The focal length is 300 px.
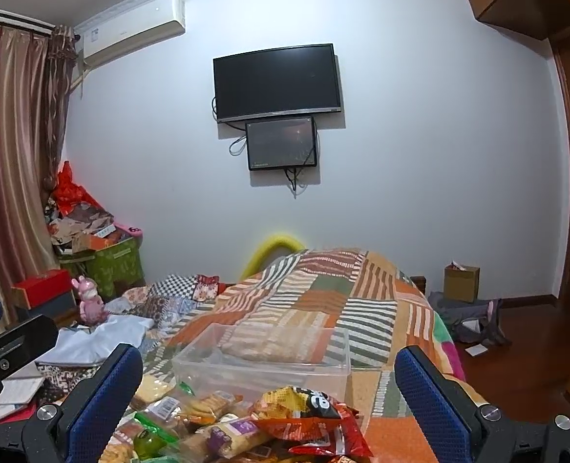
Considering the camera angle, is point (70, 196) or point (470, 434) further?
point (70, 196)

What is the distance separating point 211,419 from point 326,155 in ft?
5.231

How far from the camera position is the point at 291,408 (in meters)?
0.285

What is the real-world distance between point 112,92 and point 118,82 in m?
0.088

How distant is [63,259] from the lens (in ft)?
4.961

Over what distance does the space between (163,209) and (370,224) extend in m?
1.323

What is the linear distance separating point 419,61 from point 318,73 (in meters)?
0.650

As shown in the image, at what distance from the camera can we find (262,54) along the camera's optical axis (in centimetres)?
158.0

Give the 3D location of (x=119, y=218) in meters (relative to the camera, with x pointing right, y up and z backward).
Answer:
(-1.185, 0.122, -1.950)

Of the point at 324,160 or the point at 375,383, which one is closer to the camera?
the point at 375,383

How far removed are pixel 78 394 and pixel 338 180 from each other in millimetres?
1739

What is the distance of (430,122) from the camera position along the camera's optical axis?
1584mm

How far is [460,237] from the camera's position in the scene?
1.679 meters

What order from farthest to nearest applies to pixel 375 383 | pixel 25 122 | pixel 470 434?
pixel 25 122, pixel 375 383, pixel 470 434

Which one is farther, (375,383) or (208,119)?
(208,119)

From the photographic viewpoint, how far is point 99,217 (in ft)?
6.216

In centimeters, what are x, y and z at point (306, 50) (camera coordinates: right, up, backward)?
(14.2, 106.5, -154.3)

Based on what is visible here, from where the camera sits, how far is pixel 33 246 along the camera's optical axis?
1414 mm

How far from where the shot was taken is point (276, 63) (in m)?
1.582

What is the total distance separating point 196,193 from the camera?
185.2cm

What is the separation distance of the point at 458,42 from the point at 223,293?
204.1 cm

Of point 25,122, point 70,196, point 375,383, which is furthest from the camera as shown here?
point 70,196

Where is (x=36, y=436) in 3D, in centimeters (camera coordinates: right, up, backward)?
(-6.1, -4.8, -4.2)
